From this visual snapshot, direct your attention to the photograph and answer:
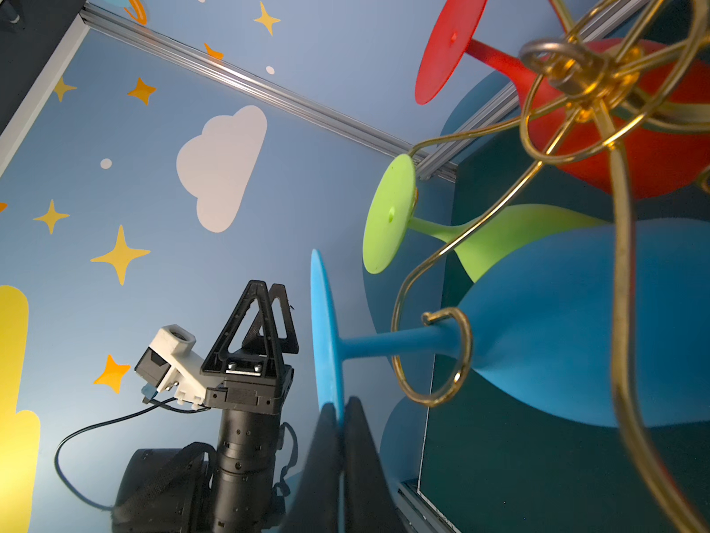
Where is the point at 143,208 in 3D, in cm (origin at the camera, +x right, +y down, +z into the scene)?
(-44.2, -11.5, 59.0)

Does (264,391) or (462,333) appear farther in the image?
(264,391)

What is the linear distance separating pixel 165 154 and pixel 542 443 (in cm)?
81.9

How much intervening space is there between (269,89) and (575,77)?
0.733m

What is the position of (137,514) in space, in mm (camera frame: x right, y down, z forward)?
(-179, 189, 249)

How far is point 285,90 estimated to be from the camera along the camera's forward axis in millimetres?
691

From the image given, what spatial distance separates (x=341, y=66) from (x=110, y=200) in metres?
0.543

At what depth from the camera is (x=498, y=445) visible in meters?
0.489

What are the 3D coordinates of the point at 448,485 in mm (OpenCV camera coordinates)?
(160, 353, 563)

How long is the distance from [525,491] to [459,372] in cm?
45.2

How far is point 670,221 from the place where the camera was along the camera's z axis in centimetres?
12.1

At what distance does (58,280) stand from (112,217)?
0.462 ft

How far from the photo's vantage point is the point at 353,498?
61 millimetres

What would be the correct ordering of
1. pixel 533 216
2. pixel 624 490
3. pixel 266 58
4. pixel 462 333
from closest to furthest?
pixel 462 333, pixel 533 216, pixel 624 490, pixel 266 58

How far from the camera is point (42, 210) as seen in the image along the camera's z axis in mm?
530

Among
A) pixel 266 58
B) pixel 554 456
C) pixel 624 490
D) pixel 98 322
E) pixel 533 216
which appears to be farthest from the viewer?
pixel 266 58

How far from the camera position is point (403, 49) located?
1.784 feet

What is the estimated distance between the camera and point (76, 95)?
0.569 meters

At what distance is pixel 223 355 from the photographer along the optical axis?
0.835 feet

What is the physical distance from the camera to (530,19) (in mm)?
464

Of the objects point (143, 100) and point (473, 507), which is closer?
point (473, 507)

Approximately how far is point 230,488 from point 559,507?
0.381m
